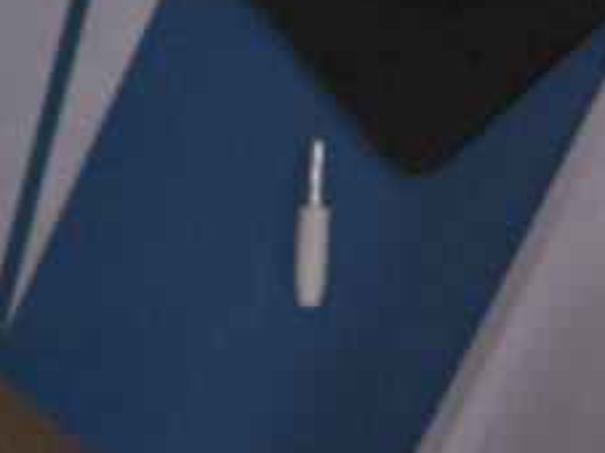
The plug located at (313, 233) — depth? I need it in centimetres. Answer in a sentence.
The plug located at (313, 233) appears at a camera distance of 26.8 centimetres.
Not the pixel distance, the real one: how far is the plug located at (313, 233) from pixel (422, 206)? I need it in centimetres. Answer in a sentence.
A straight line from the plug located at (313, 233) to pixel (422, 206) would be 2.9 centimetres long.
Depth estimate for pixel (377, 350), please. I need it in centimetres. Answer in a sentence.
The z-distance from the camera to pixel (377, 350) is 26.5 centimetres.
Given 21 centimetres, is pixel (283, 43) nearer the camera than that?
No
How far into the scene is pixel (19, 363), counting from the camera? I need it in centimetres. Answer in a sentence.
The distance from the camera to pixel (19, 363) is 30.4 centimetres.
How far into the scene is pixel (89, 262), counting from the camera? I need it in centimetres. Answer in a sentence.
In this image, the depth of pixel (89, 262) is roughly 30.1 centimetres.
Figure out whether pixel (22, 193) or pixel (478, 203) is nearer the camera. Answer in a sentence.
Of the two, pixel (478, 203) and pixel (22, 193), the one nearest the camera is pixel (478, 203).
i need the depth for pixel (422, 206)
I need it in centimetres. Answer in a sentence.
The camera depth at pixel (422, 206) is 26.6 centimetres.
